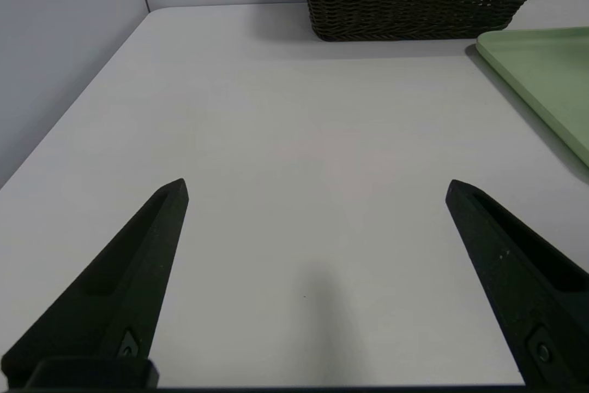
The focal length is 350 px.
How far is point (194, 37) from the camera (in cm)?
46.6
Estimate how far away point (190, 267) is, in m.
0.210
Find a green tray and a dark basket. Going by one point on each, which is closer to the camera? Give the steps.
Green tray: at (569, 82), depth ~ 34.2 cm
Dark basket: at (410, 22), depth ~ 41.3 cm
Depths: 34.2 < 41.3
Answer: green tray
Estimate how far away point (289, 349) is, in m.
0.174
